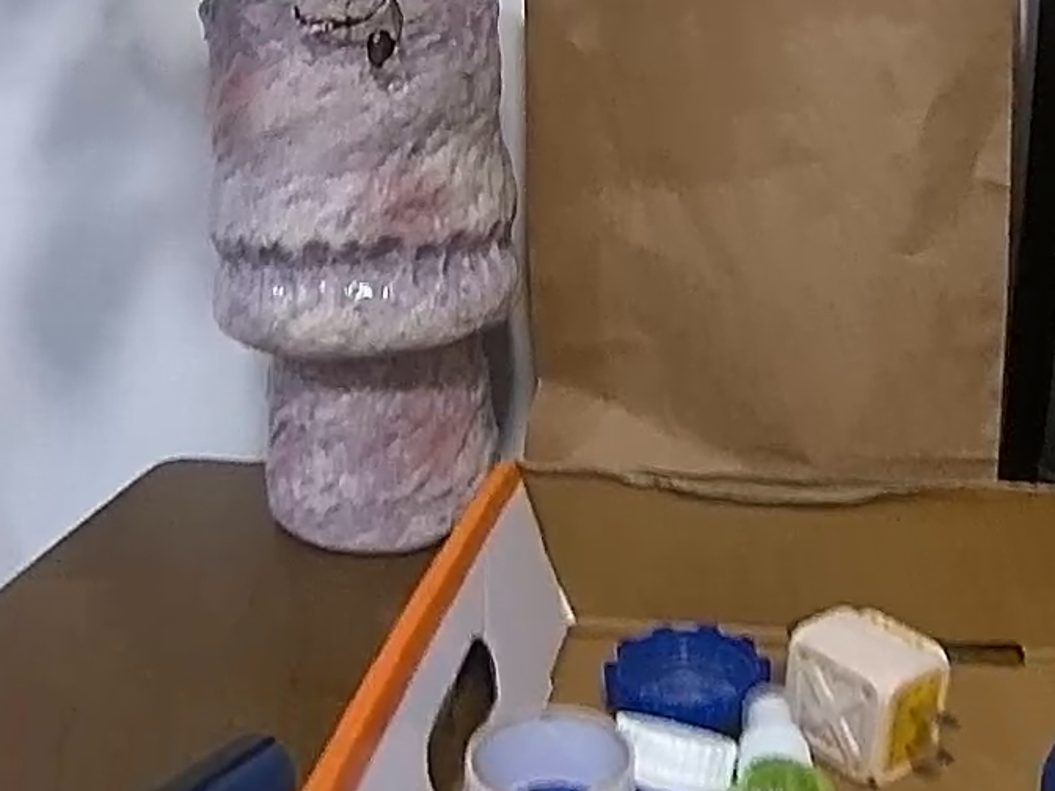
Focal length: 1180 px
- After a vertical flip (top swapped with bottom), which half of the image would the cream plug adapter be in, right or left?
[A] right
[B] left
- A
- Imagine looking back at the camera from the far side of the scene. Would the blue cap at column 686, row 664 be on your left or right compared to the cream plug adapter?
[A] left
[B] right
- B
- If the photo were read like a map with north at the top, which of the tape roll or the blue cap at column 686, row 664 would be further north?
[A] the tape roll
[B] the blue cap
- B
